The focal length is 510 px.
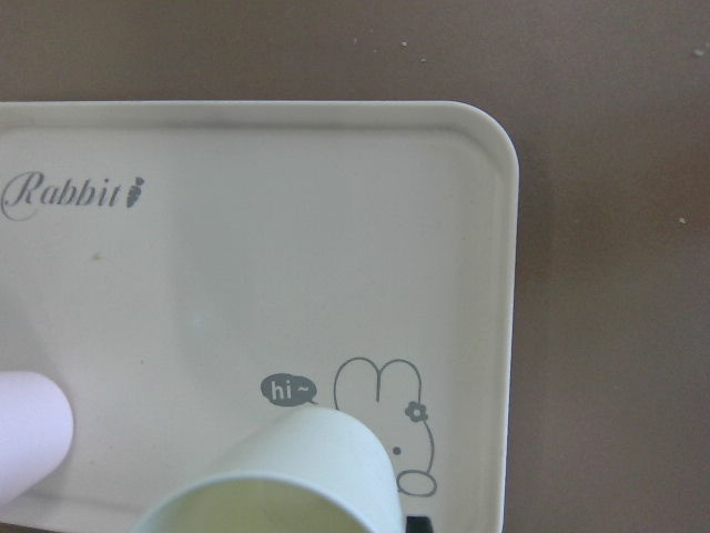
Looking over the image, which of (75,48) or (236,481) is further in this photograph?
(75,48)

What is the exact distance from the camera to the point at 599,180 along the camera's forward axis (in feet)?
0.775

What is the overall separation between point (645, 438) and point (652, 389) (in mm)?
22

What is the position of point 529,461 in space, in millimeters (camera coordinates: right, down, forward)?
(80, 90, 235)

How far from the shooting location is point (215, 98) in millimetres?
269

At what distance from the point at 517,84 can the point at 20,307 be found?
0.936 feet

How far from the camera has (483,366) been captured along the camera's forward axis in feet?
0.784

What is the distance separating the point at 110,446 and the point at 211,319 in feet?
0.286

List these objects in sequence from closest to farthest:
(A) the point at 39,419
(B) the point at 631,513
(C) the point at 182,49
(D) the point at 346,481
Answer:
(D) the point at 346,481
(B) the point at 631,513
(A) the point at 39,419
(C) the point at 182,49

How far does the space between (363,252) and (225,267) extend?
2.82 inches

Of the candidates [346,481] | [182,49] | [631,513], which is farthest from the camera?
[182,49]

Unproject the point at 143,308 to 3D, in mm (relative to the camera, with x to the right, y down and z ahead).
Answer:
(-112, 23, 269)

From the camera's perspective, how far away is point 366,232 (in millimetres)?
251

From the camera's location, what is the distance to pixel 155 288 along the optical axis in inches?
10.56

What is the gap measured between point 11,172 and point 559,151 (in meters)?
0.291

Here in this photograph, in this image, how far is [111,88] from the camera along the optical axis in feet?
0.917

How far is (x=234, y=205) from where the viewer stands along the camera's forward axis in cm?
26.3

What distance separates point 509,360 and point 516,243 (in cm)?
5.4

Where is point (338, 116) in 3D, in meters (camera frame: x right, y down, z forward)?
(-0.009, -0.074, 0.254)

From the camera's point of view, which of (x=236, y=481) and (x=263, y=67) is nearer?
(x=236, y=481)

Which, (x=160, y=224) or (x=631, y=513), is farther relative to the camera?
(x=160, y=224)

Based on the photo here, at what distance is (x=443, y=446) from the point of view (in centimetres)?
24.0

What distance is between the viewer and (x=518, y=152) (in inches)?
9.56
